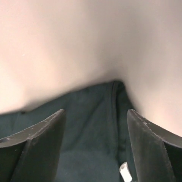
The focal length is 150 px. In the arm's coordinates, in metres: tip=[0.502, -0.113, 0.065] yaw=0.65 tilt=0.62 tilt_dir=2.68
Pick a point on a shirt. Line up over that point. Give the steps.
Shirt: pixel (92, 125)
Spot straight below the gripper: (106, 100)
Offset right in the picture ≈ -0.018 m
Offset up in the picture ≈ -0.038 m
Picture right, in the arm's axes = (cos(yaw), sin(yaw)) = (cos(0.65), sin(0.65)) = (0.796, 0.605)
Picture up, in the arm's axes = (-sin(yaw), cos(yaw)) = (-0.605, 0.796)
Move = offset right × picture right + offset up × picture up = -0.018 × (0.796, 0.605) + (-0.038) × (-0.605, 0.796) = (0.009, -0.041) m
New position = tip + move = (0.502, -0.113) + (0.009, -0.041) = (0.511, -0.154) m
Length of the move = √(0.009² + (-0.041)²) = 0.042 m
Lined up already (within 0.02 m)? 0.042 ≥ 0.02, so no
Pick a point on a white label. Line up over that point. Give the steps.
White label: pixel (124, 170)
Spot straight below the gripper: (106, 100)
Offset right in the picture ≈ 0.031 m
Offset up in the picture ≈ -0.099 m
Picture right, in the arm's axes = (cos(yaw), sin(yaw)) = (cos(0.65), sin(0.65)) = (0.796, 0.605)
Picture up, in the arm's axes = (-sin(yaw), cos(yaw)) = (-0.605, 0.796)
Move = offset right × picture right + offset up × picture up = 0.031 × (0.796, 0.605) + (-0.099) × (-0.605, 0.796) = (0.085, -0.060) m
New position = tip + move = (0.502, -0.113) + (0.085, -0.060) = (0.587, -0.173) m
Length of the move = √(0.085² + (-0.060)²) = 0.104 m
Lined up already (within 0.02 m)? 0.104 ≥ 0.02, so no
